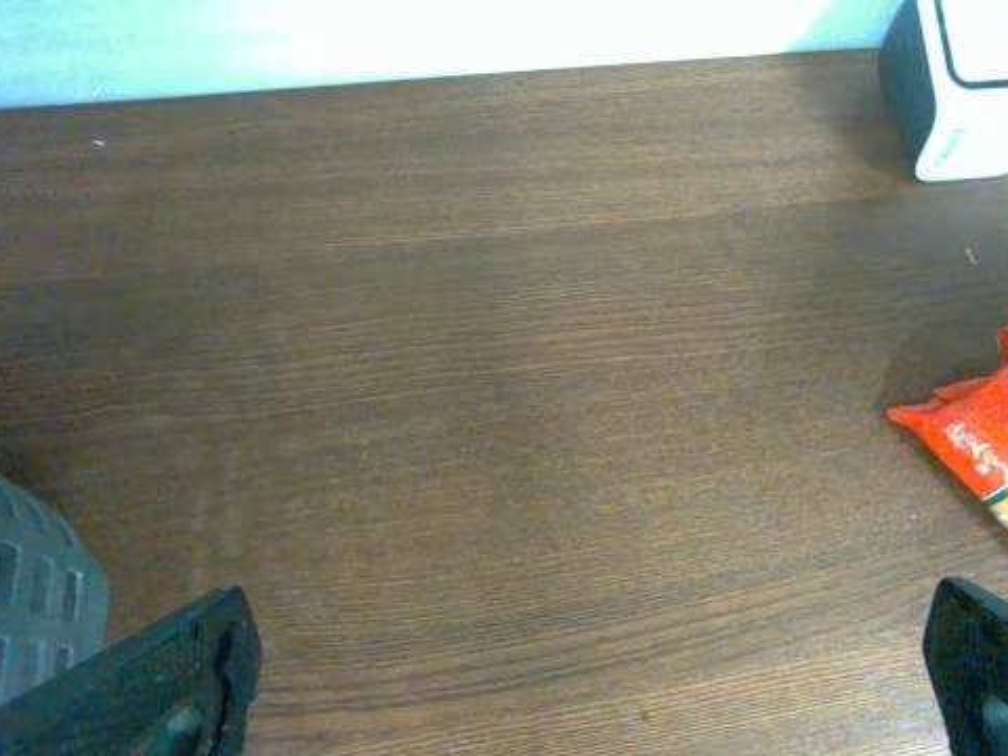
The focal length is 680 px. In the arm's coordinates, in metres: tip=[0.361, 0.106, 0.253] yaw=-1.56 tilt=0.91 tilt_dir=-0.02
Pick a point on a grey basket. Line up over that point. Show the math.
Grey basket: pixel (13, 578)
Going straight down, the gripper lands at: (567, 687)
Offset right in the image ≈ -0.215 m
Offset up in the image ≈ 0.031 m
Image right, in the arm's axes = (cos(yaw), sin(yaw)) = (cos(-1.56), sin(-1.56)) = (0.011, -1.000)
Image up, in the arm's axes = (-sin(yaw), cos(yaw)) = (1.000, 0.011)
Move = offset right × image right + offset up × image up = -0.215 × (0.011, -1.000) + 0.031 × (1.000, 0.011) = (0.029, 0.215) m
New position = tip + move = (0.361, 0.106) + (0.029, 0.215) = (0.390, 0.321) m
Distance to move = √(0.029² + 0.215²) = 0.217 m
Lined up already (within 0.02 m)? 0.217 ≥ 0.02, so no
